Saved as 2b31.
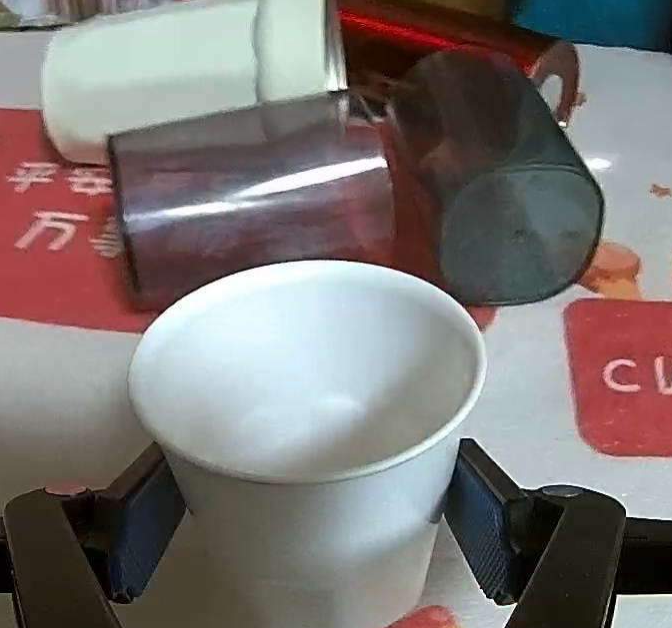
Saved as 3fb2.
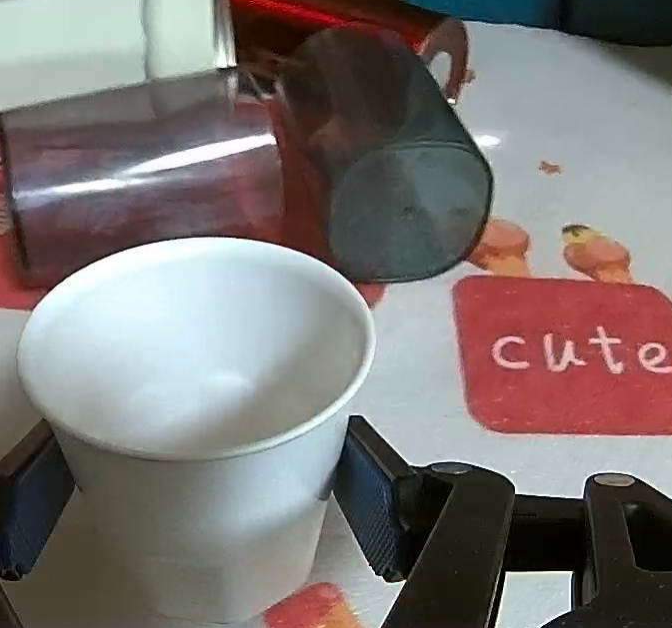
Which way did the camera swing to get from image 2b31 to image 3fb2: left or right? Right
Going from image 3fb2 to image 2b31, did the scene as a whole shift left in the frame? No
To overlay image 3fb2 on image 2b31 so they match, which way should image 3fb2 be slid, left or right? Right
